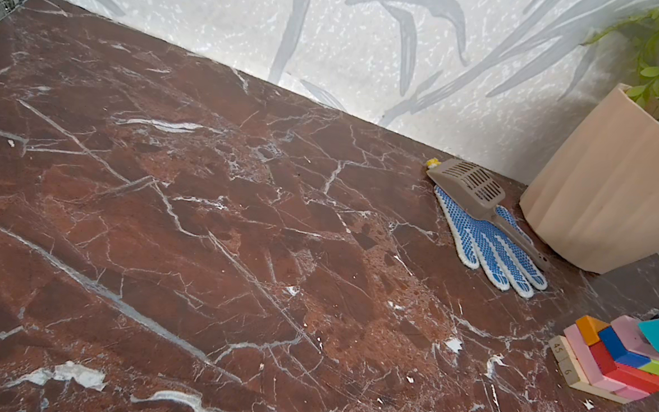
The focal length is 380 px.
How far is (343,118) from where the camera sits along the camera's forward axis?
625mm

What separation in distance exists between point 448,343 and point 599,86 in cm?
53.3

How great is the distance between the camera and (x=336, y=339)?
1.077 feet

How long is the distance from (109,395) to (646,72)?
2.447 ft

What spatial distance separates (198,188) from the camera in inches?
14.42

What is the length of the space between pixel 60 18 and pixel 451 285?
577mm

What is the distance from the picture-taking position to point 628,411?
1.514 feet

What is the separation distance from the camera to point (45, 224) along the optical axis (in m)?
0.258

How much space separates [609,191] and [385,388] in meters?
0.418

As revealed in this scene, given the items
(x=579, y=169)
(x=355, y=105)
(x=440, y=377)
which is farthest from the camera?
(x=355, y=105)

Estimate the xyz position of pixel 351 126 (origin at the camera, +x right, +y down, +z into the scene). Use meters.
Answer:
(0.026, -0.113, 0.619)

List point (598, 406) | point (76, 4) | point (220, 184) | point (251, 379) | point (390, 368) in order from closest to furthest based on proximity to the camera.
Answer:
point (251, 379) → point (390, 368) → point (220, 184) → point (598, 406) → point (76, 4)

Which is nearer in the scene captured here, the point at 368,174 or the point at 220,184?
the point at 220,184

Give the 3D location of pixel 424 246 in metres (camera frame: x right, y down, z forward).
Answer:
(0.107, 0.048, 0.490)

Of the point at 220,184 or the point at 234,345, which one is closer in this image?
the point at 234,345

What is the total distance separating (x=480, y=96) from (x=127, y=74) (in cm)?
55.1

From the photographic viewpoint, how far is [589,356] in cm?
44.5

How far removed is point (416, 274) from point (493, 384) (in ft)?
0.392

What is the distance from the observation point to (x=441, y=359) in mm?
375

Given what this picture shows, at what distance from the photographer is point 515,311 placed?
488 mm

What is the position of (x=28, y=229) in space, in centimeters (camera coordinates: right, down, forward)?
(-23.0, 1.5, 24.7)

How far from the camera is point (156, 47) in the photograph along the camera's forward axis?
1.675 ft

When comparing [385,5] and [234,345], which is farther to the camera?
[385,5]
